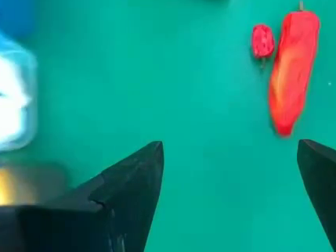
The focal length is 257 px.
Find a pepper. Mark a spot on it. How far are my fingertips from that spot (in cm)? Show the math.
Where the fingertips would meet: pixel (227, 155), depth ≈ 10.9 cm
Pepper: pixel (293, 72), depth ≈ 26.2 cm
Forward = object depth − fingertip depth = 26.2 − 10.9 = 15.3 cm
Right of the fingertips ≈ 8.3 cm
Down from the fingertips ≈ -5.9 cm
Distance = √(forward² + right² + down²) = √(15.3² + 8.3² + (-5.9)²) = 18.4 cm
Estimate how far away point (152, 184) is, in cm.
9.0
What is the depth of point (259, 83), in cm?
29.6
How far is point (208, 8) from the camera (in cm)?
31.9
